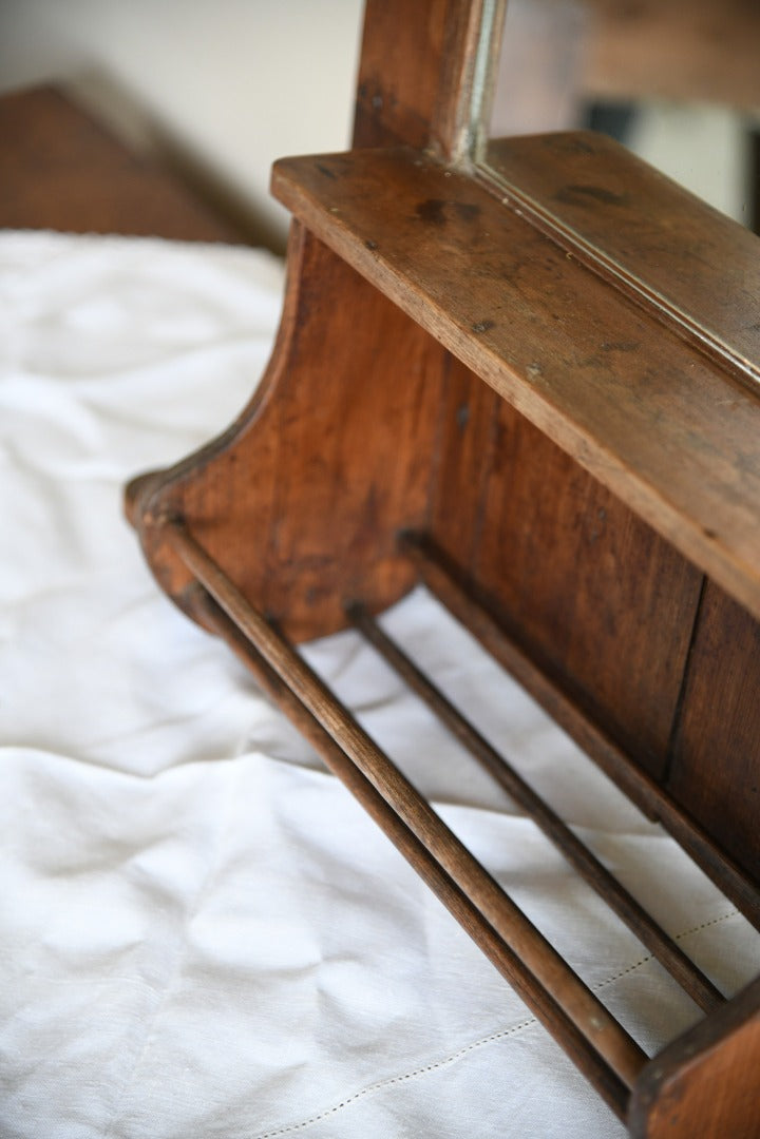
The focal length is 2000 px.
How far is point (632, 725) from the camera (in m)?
0.85
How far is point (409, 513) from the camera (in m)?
0.95
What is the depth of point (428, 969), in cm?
79.6
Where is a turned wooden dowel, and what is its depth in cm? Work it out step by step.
Position in the image: (419, 821)
Edge pixels: (164, 524), (639, 1070)
Apparent span = sqrt((639 - 164)**2 + (1070 - 524)**2) = 724 px
True span ~ 27.0 cm
Distance from the camera = focal length * true span / apparent span = 2000 * 27.0 / 724 = 74.6 cm
